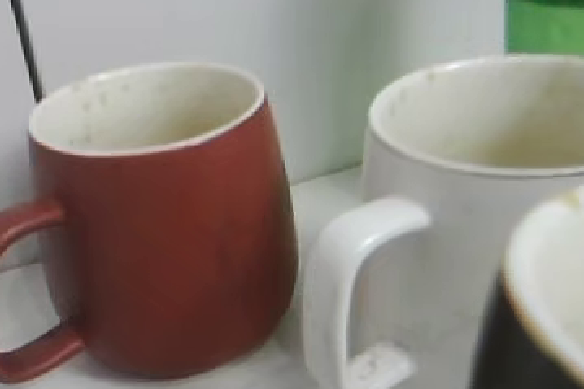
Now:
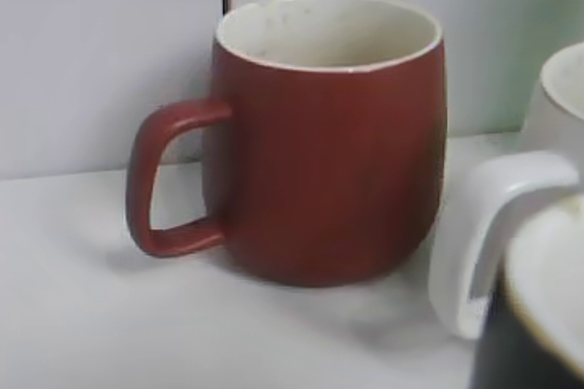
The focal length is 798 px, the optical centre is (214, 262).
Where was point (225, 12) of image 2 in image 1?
[37, 101]
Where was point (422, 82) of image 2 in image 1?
[255, 144]
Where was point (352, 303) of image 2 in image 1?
[232, 385]
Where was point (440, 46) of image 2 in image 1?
[265, 104]
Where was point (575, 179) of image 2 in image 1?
[427, 222]
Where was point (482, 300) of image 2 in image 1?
[362, 358]
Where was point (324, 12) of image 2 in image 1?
[141, 88]
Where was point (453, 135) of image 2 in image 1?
[296, 186]
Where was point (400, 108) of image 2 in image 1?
[239, 175]
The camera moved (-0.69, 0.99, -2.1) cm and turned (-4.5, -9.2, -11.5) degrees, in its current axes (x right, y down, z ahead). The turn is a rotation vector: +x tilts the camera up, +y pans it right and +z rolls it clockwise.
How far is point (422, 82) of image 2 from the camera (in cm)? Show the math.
Match in image 1: (255, 144)
Lens distortion: small
Corrected for the turn = (255, 144) rotated by (4.5, 9.2, 11.5) degrees = (417, 100)
Parallax in y = 100 - 82 = 18 px
Pixels from centre = 100 - 262 = -162 px
Depth = (focal length × move down - pixels from centre × move ahead) / parallax = (798 × 0.99 - (-162) × (-2.1)) / 18 = (790.02 - 340.2) / 18 = 449.82 / 18 = 25.0 cm
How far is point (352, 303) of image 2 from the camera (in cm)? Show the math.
Match in image 1: (232, 385)
Lens distortion: small
Corrected for the turn = (232, 385) rotated by (4.5, 9.2, 11.5) degrees = (341, 337)
Parallax in y = 337 - 303 = 34 px
Pixels from centre = 337 - 262 = 75 px
Depth = (focal length × move down - pixels from centre × move ahead) / parallax = (798 × 0.99 - 75 × (-2.1)) / 34 = (790.02 - (-157.5)) / 34 = 947.52 / 34 = 27.9 cm
